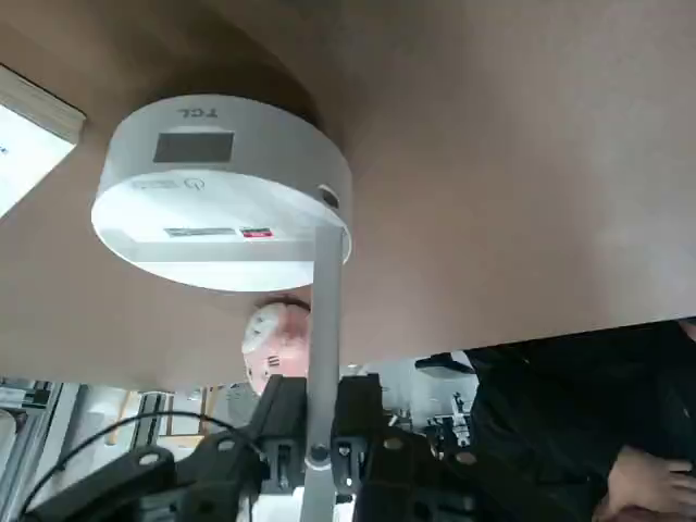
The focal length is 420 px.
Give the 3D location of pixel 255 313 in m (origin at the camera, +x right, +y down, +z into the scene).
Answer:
(-0.097, 0.049, 0.425)

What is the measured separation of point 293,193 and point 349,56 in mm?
65

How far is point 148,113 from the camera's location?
0.166 m

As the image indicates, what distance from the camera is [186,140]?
157 mm

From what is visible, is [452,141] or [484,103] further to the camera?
[452,141]

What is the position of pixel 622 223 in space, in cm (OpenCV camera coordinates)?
(18.7, -2.9, 28.7)

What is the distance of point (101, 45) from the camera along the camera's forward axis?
0.173 meters

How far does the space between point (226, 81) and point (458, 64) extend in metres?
0.103

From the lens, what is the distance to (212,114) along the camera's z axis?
16.2 centimetres

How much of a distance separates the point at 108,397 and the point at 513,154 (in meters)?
3.417

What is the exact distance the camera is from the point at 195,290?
404 mm

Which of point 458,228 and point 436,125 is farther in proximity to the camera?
point 458,228

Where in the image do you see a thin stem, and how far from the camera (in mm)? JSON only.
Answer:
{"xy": [323, 317], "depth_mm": 161}

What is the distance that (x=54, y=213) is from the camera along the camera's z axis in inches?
11.30

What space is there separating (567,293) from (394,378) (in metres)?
3.505

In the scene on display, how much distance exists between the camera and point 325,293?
166 mm

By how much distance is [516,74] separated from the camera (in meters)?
0.183

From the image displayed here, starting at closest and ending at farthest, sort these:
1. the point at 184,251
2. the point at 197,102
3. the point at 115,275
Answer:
the point at 197,102 → the point at 184,251 → the point at 115,275
